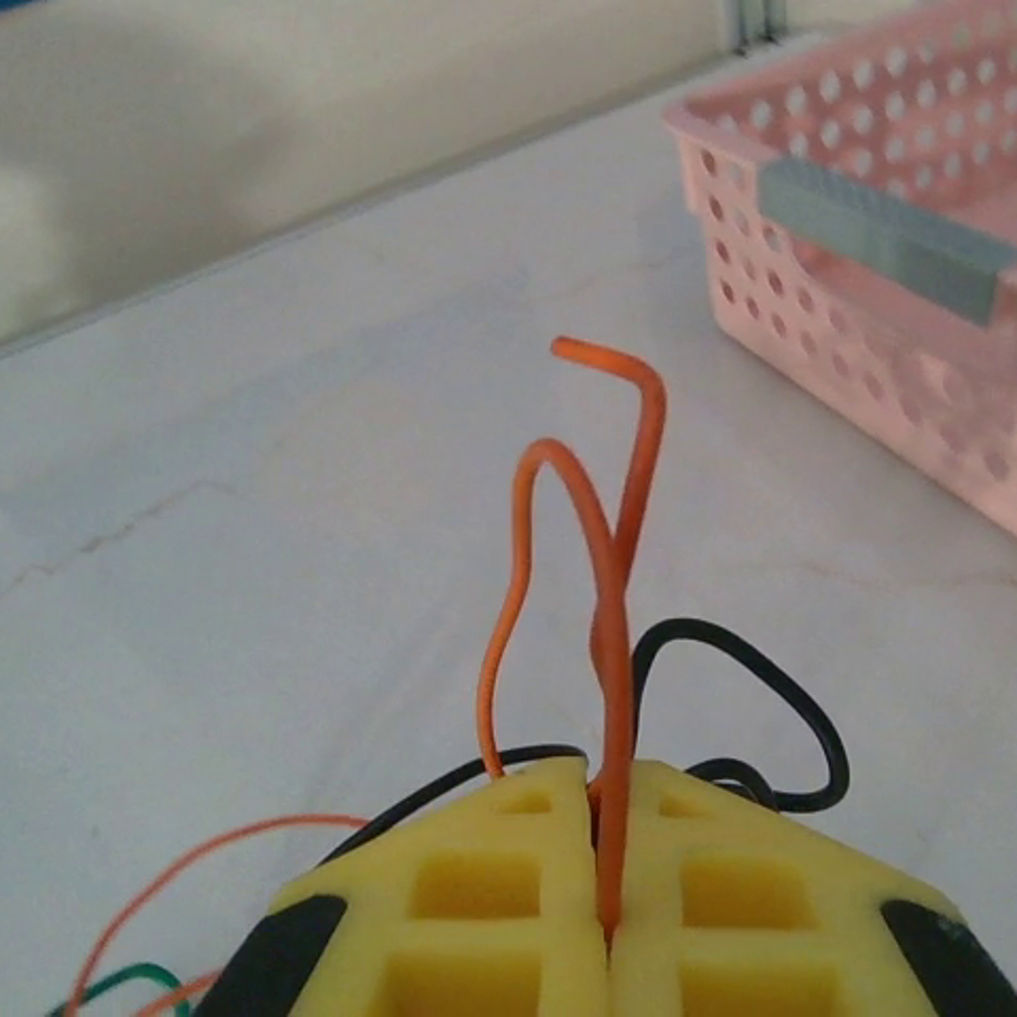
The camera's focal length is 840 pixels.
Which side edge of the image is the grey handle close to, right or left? Right.
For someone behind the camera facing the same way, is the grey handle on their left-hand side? No.
